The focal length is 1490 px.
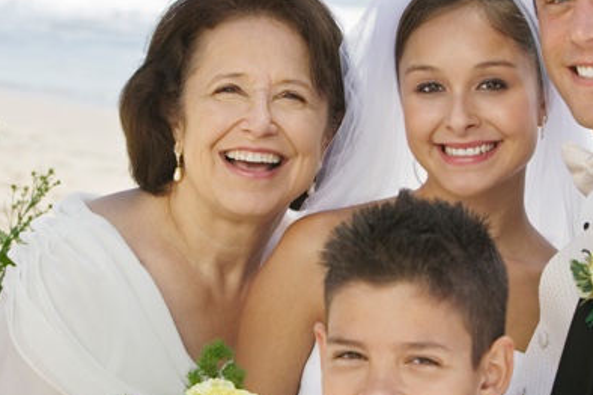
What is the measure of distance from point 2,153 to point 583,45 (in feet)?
39.7

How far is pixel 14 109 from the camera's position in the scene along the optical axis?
1690cm

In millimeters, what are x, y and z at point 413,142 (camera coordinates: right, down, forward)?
(322, -151, 4114)

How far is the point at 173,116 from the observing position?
4.24 meters

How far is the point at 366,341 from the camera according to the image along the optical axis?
3.06 meters

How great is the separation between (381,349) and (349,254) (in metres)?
0.23

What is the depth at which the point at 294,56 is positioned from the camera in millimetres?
4122

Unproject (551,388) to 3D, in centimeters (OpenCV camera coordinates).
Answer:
(58, 43, 339)

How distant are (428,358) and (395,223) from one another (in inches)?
11.6

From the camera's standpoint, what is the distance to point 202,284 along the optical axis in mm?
4200

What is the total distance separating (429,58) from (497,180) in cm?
38

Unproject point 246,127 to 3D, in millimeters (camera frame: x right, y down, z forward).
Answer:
(-136, -189, 4033)

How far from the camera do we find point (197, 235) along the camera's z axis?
13.8ft

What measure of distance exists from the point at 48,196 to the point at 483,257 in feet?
35.2

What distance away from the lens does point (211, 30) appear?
4185 mm

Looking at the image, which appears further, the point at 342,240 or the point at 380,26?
the point at 380,26

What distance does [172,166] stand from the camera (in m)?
4.31

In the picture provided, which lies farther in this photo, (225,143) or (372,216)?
(225,143)

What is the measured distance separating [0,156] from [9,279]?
11000mm

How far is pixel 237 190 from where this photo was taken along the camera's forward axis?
404 cm
